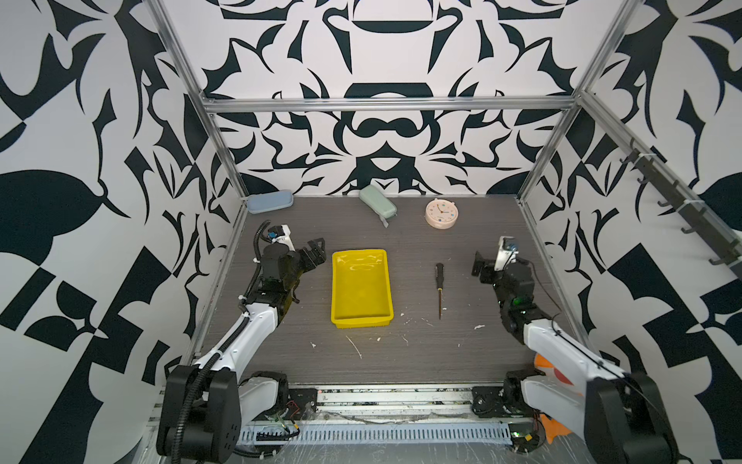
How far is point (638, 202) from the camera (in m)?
0.741
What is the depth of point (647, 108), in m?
0.718
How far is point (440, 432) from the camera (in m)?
0.720
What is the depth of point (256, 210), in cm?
120.0
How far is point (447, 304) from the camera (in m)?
0.933
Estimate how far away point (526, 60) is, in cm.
86.7
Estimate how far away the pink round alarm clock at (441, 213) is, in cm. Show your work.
Endpoints: (424, 213), (458, 213)
Actual size: about 13.8 cm
Size in pixels = 458 - 424 = 34 px
Focal length: about 290 px
Distance = focal length * actual size / size in pixels = 290 * 13.8 / 34 = 117.7 cm
